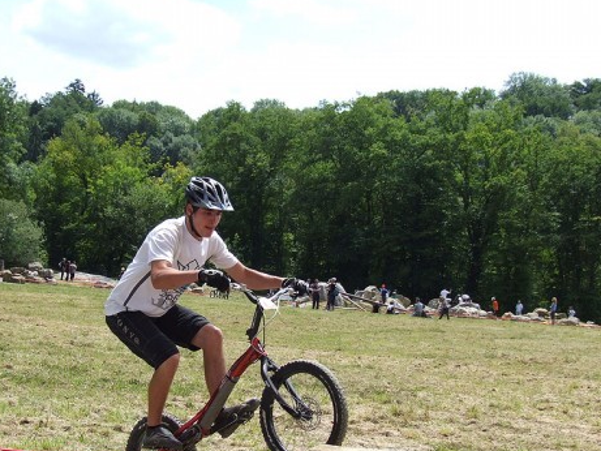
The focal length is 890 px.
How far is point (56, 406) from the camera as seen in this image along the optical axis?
39.0ft

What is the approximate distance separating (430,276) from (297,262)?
13321 mm

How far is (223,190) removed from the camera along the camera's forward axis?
6482mm

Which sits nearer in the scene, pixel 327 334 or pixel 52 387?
pixel 52 387

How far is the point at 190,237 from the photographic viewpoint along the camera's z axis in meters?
6.43

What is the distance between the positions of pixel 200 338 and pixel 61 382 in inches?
327

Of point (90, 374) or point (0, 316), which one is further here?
point (0, 316)

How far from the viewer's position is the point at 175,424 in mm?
6442

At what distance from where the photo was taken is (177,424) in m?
6.46

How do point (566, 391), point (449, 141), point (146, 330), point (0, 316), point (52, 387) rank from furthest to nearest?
point (449, 141) > point (0, 316) > point (566, 391) > point (52, 387) > point (146, 330)

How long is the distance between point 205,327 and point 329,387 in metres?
1.01

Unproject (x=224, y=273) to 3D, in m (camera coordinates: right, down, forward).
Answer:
(-0.54, 0.34, 6.40)

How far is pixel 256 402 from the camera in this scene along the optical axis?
240 inches

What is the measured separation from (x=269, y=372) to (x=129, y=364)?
10.8m

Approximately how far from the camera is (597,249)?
71.1 m

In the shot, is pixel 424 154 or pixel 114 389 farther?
pixel 424 154

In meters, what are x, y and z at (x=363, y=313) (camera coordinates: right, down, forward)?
(2.85, 4.01, 40.43)

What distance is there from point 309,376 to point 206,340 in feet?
2.57

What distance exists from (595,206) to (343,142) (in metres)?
21.0

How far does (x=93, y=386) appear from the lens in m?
13.8

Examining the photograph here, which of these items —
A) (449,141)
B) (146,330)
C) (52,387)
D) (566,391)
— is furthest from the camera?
(449,141)

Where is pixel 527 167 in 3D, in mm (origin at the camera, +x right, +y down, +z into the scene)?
(18302, -4677, 71829)

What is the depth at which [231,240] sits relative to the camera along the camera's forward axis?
257 ft
